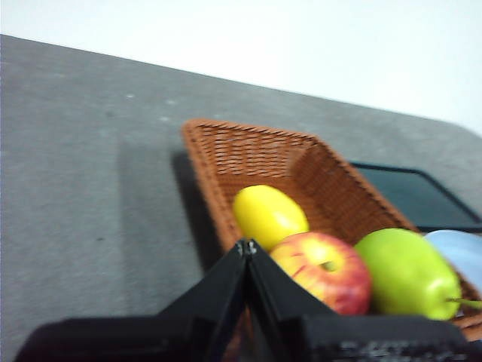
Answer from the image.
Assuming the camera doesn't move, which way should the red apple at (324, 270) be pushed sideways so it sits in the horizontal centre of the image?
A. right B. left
B. left
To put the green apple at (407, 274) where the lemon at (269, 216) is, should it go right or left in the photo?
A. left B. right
A. left
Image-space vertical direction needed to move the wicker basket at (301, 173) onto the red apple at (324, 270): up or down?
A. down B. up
A. down
